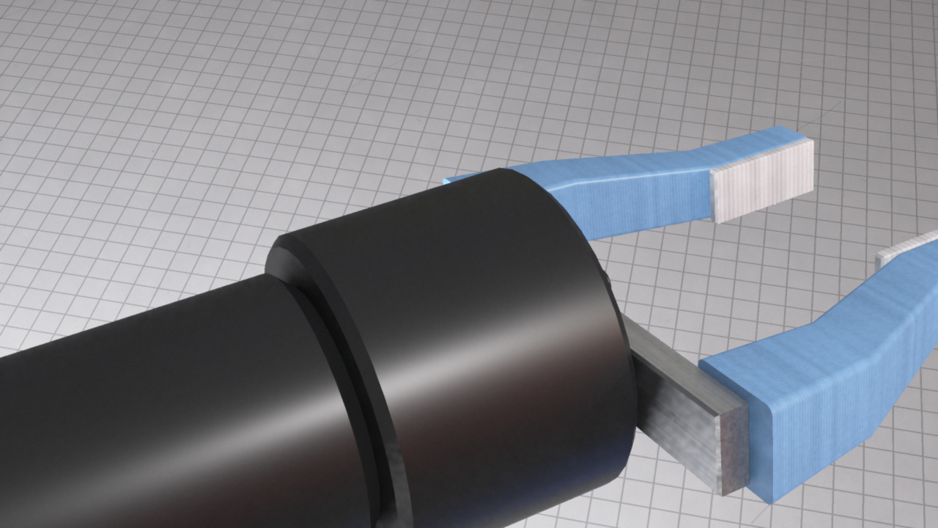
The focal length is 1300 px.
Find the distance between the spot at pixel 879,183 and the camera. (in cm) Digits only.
80.1

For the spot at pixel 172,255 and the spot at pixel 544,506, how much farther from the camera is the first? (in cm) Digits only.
55.5

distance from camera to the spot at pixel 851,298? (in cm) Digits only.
21.1

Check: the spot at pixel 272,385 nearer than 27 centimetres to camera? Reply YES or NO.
YES

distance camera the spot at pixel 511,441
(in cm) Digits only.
19.5

